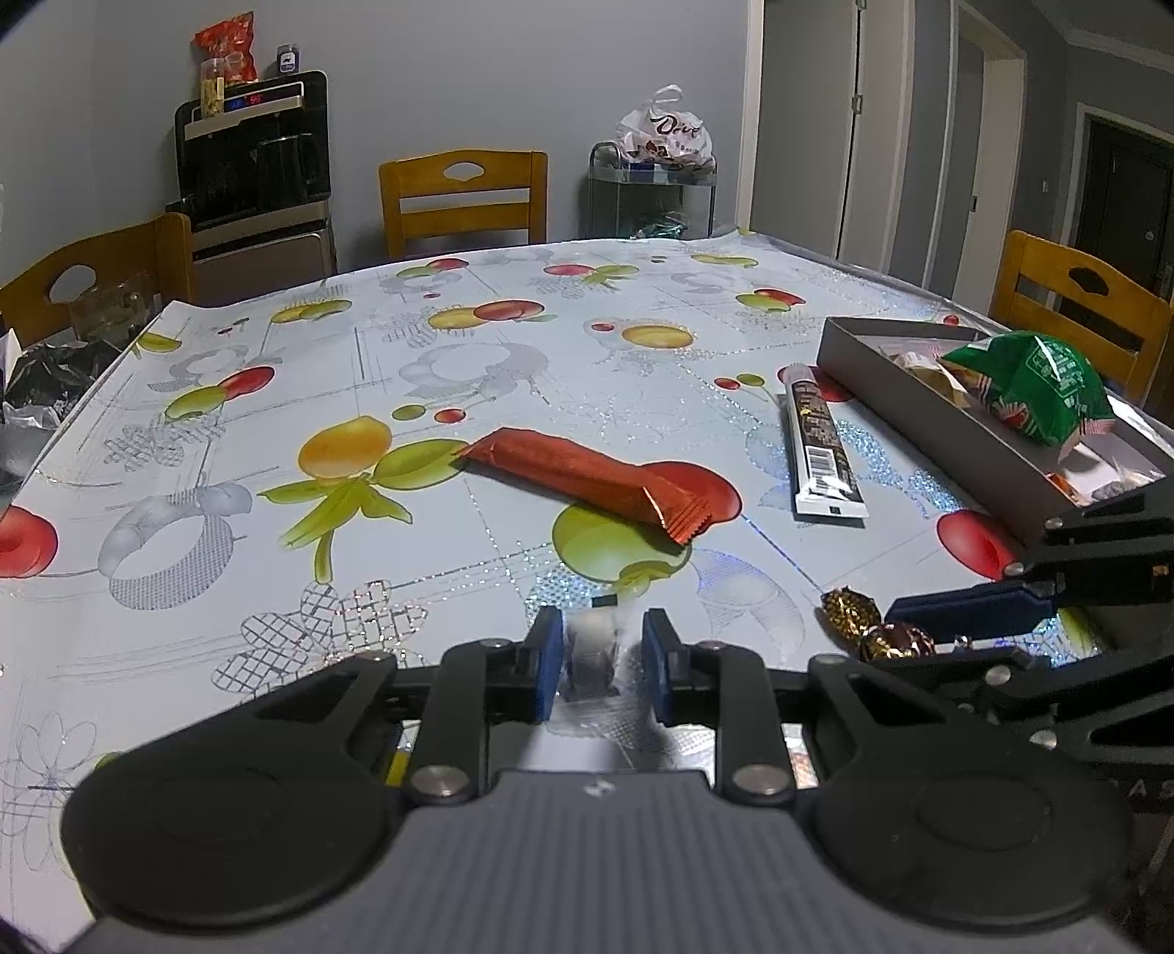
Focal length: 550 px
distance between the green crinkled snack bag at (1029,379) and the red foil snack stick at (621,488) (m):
0.28
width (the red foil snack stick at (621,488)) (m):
0.02
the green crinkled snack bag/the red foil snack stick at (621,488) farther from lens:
green crinkled snack bag
